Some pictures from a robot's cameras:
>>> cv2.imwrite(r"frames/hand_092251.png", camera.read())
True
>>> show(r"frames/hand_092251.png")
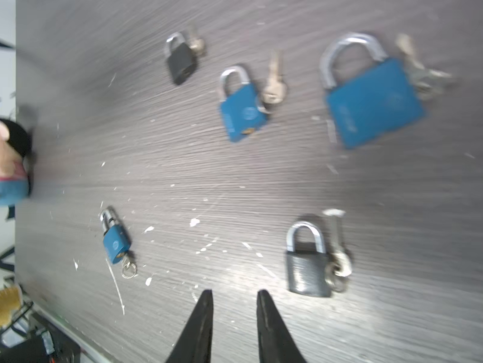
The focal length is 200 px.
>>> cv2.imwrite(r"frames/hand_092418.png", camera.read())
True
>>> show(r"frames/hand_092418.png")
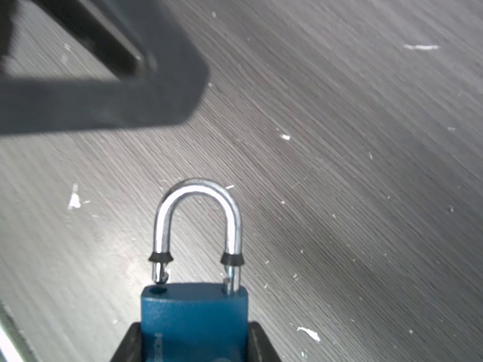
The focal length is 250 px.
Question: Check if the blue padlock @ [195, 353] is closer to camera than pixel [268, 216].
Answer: yes

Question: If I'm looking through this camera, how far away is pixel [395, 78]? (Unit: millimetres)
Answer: 217mm

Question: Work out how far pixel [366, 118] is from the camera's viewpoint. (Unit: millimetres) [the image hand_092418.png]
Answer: 211mm

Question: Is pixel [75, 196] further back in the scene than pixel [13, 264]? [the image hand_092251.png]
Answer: no

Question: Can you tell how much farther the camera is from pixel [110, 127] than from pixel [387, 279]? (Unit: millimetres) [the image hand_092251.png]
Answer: 157mm

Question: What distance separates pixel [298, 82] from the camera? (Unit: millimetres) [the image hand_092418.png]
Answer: 213mm

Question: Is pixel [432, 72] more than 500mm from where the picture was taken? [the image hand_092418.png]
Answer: no

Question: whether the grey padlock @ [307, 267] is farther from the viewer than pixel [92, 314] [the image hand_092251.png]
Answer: no

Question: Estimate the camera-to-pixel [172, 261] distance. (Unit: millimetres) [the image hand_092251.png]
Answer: 230mm

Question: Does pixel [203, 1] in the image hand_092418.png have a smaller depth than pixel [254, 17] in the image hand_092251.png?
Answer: no

